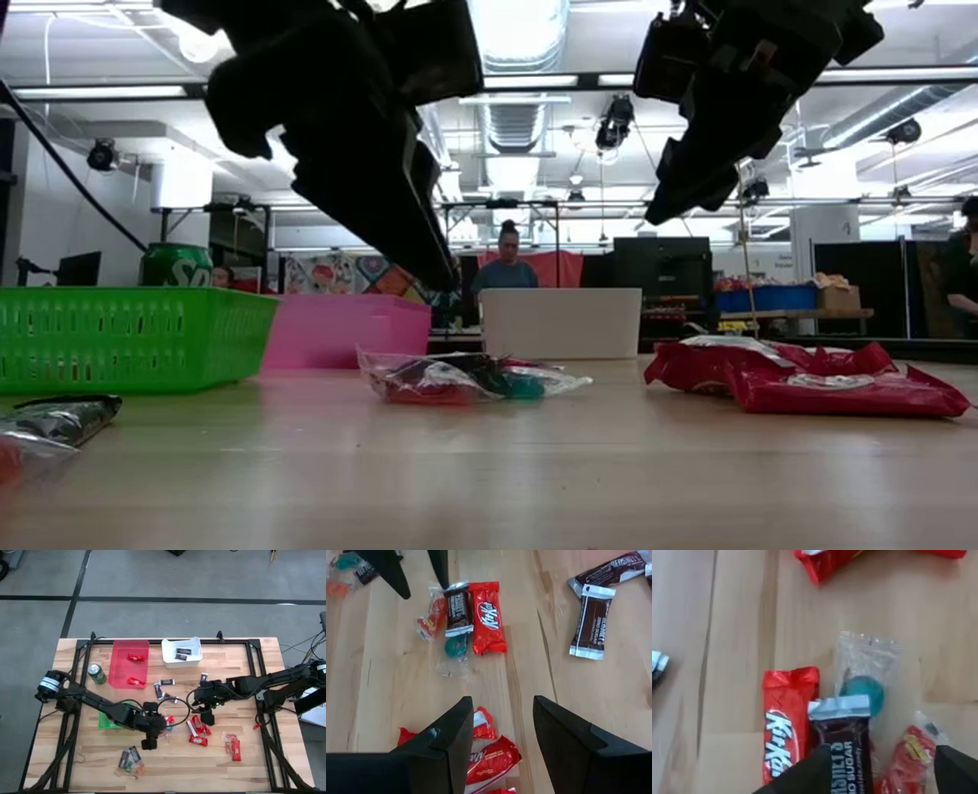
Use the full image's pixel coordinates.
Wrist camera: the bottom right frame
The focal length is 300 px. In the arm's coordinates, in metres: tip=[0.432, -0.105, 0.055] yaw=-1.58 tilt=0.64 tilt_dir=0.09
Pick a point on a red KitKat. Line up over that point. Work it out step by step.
Red KitKat: pixel (784, 724)
Going straight down, the gripper lands at: (883, 767)
Error right in the picture ≈ -0.051 m
Error up in the picture ≈ 0.023 m
Picture right, in the arm's axes = (cos(yaw), sin(yaw)) = (cos(-1.58), sin(-1.58)) = (-0.009, -1.000)
Picture up, in the arm's axes = (-sin(yaw), cos(yaw)) = (1.000, -0.009)
Move = error right · picture right + error up · picture up = -0.051 · (-0.009, -1.000) + 0.023 · (1.000, -0.009) = (0.023, 0.051) m
Goal = tip + move = (0.432, -0.105) + (0.023, 0.051) = (0.455, -0.054) m
Length of the move = √(0.023² + 0.051²) = 0.056 m
Already lined up (within 0.02 m)? 0.056 ≥ 0.02, so no
